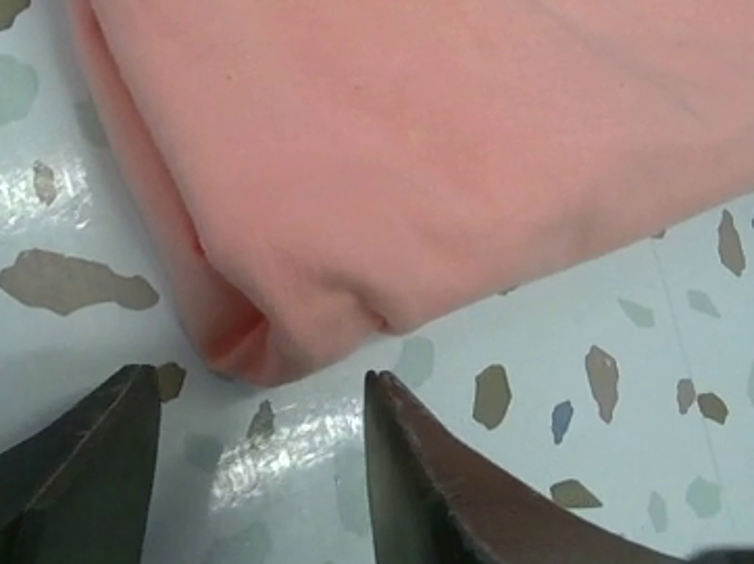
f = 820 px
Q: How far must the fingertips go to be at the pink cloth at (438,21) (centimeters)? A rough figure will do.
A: That's about 9 cm.
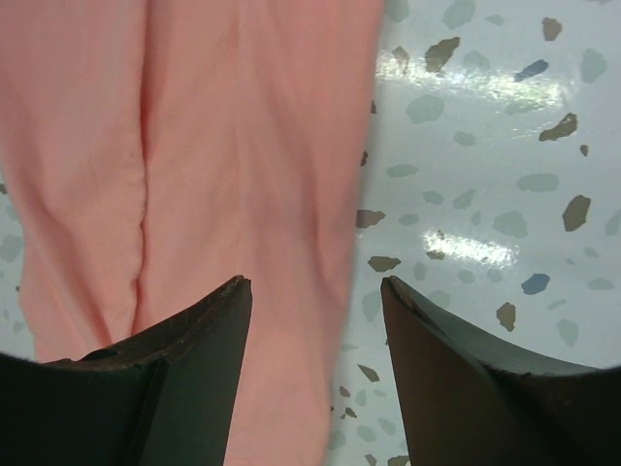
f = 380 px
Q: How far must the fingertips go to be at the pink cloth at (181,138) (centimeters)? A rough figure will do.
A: That's about 14 cm.
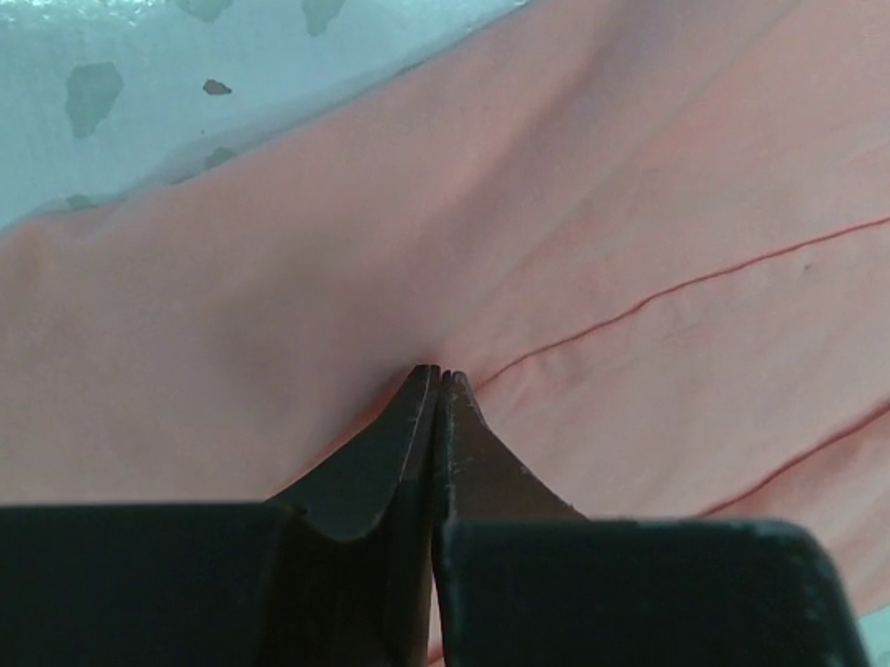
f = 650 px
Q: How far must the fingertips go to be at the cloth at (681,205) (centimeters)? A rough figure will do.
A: That's about 7 cm.
